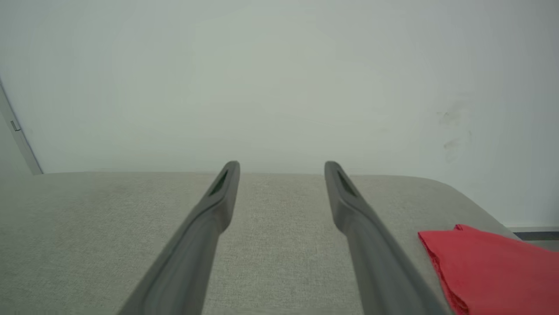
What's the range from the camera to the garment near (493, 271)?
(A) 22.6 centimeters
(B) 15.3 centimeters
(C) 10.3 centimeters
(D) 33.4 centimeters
(A)

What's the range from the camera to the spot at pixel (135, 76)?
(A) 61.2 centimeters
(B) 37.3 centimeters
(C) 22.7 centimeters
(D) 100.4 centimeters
(A)

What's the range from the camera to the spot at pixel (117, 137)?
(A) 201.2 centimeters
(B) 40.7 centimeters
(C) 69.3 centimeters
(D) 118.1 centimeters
(C)

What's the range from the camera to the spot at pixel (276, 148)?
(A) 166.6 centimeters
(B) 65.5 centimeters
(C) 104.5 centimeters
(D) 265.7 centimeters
(B)

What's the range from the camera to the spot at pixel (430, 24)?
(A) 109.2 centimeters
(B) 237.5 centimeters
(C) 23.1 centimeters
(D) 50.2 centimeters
(D)

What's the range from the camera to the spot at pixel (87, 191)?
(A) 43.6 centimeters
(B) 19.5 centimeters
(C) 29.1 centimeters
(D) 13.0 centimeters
(A)

